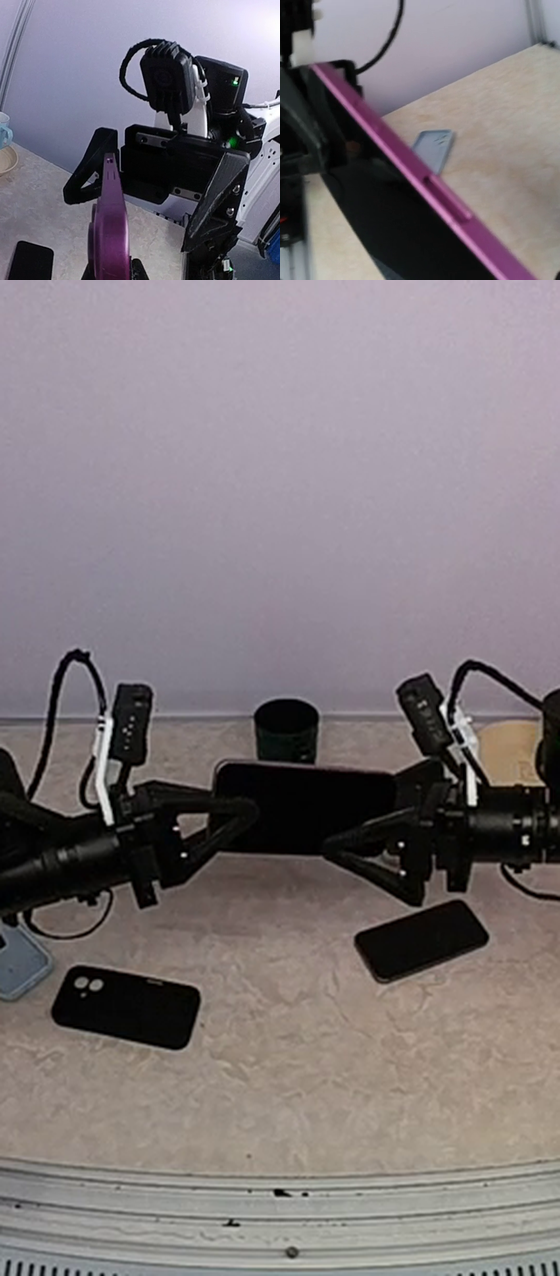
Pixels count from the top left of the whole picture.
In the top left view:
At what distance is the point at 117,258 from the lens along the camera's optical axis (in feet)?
0.202

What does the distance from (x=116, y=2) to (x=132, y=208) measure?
1.943 ft

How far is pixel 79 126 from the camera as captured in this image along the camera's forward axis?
771 millimetres

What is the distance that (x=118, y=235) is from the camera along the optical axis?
6.3 centimetres

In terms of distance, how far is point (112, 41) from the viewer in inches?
27.16

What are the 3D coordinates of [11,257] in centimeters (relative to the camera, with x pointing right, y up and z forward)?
(-21.8, -20.4, 36.2)

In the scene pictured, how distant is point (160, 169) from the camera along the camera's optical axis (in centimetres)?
22.5

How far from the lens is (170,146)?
8.35 inches

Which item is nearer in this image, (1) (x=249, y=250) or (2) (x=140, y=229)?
(2) (x=140, y=229)

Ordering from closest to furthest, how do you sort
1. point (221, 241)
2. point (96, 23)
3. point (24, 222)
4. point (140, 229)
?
point (24, 222)
point (221, 241)
point (140, 229)
point (96, 23)

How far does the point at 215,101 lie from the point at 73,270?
14.47 inches

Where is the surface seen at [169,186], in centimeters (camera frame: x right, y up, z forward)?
(2.7, -4.2, 22.8)

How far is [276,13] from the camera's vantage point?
0.587m

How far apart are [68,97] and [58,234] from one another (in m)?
0.436

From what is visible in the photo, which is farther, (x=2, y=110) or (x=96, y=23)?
(x=2, y=110)

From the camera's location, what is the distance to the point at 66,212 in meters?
0.546

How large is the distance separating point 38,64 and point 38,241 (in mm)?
559
